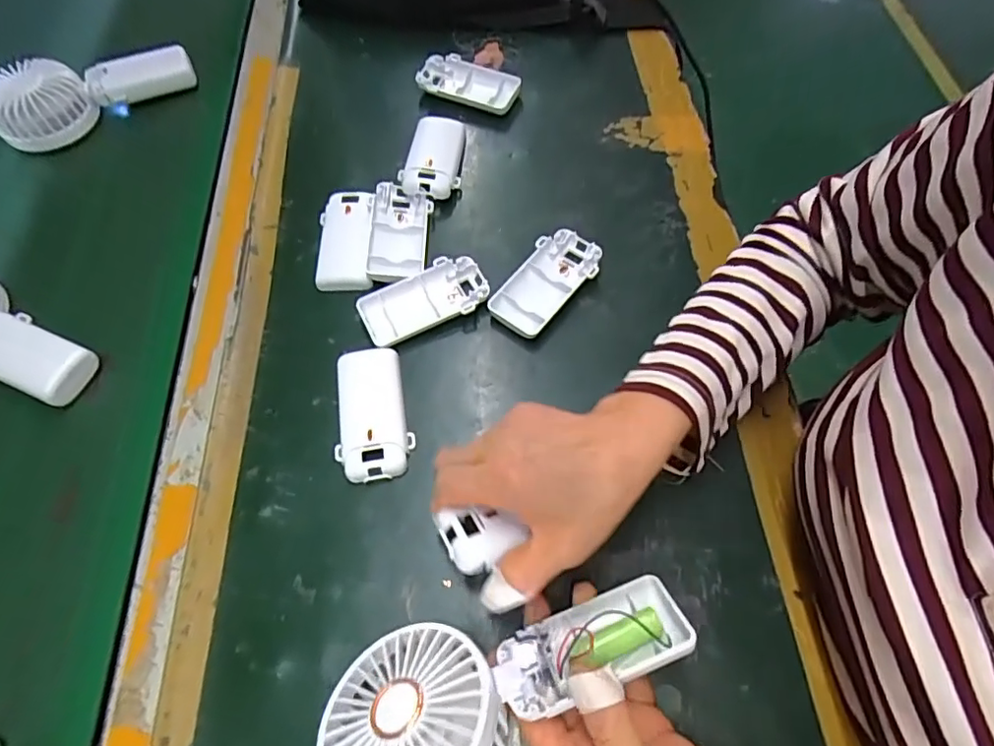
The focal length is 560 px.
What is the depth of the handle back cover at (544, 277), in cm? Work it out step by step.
Edge pixels: (582, 238), (509, 328)
Real size: about 8.8 cm
Size in pixels = sqrt((582 - 509)^2 + (328 - 238)^2) = 116 px
Distance from the camera = focal length * real size / size in pixels = 560 * 8.8 / 116 = 42.5 cm
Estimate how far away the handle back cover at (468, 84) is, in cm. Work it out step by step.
Edge pixels: (422, 66), (516, 99)
Real size: about 9.4 cm
Size in pixels = sqrt((516 - 422)^2 + (99 - 66)^2) = 100 px
Distance from the camera = focal length * real size / size in pixels = 560 * 9.4 / 100 = 52.6 cm
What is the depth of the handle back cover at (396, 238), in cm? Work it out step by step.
Edge pixels: (398, 185), (387, 282)
Real size: about 7.9 cm
Size in pixels = sqrt((398 - 387)^2 + (282 - 185)^2) = 98 px
Distance from the camera = focal length * real size / size in pixels = 560 * 7.9 / 98 = 45.1 cm
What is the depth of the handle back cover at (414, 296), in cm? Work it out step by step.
Edge pixels: (365, 329), (481, 272)
Real size: about 9.7 cm
Size in pixels = sqrt((481 - 365)^2 + (329 - 272)^2) = 129 px
Distance from the camera = focal length * real size / size in pixels = 560 * 9.7 / 129 = 42.1 cm
